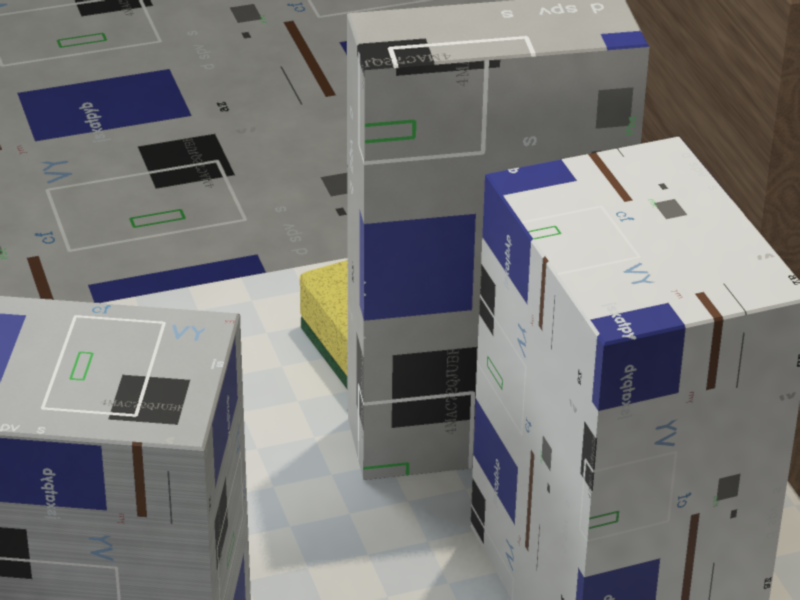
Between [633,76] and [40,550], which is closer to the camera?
[40,550]

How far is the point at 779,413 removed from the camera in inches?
28.30

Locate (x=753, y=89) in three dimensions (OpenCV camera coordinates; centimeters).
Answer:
(25.3, -15.0, 163.7)

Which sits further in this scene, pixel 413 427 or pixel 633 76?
pixel 413 427

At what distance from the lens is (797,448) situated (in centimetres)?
181.9

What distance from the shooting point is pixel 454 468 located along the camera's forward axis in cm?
86.4

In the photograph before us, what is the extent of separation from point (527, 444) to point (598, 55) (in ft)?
0.433

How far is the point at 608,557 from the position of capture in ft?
2.397

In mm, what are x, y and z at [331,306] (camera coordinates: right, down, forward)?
(-27, 3, 900)

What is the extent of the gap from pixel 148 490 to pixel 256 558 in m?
0.195

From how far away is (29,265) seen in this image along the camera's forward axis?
234.9 cm

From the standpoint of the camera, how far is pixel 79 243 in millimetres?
2381

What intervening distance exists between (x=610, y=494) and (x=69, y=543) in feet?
0.563

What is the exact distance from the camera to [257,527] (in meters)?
0.839

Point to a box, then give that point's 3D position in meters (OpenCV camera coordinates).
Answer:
(428, 189), at (0.010, -0.038, 0.785)

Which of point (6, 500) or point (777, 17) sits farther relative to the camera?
point (777, 17)

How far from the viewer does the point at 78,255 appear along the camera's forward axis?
2364 millimetres

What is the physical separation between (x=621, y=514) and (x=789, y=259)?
100.3 cm
